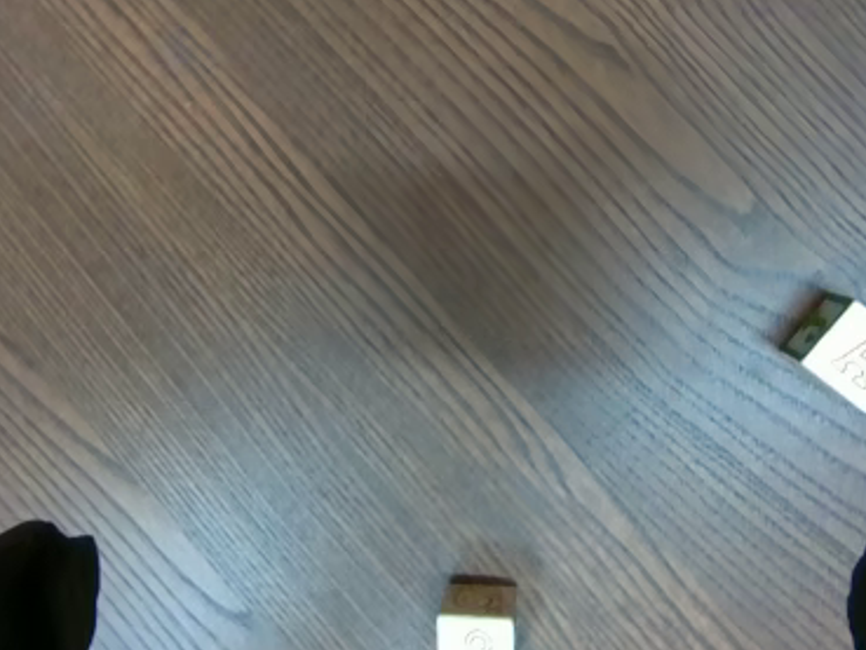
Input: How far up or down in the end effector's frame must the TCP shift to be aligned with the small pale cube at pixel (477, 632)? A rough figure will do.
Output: Down 0.18 metres
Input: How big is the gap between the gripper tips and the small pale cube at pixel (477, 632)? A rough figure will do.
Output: About 0.23 metres
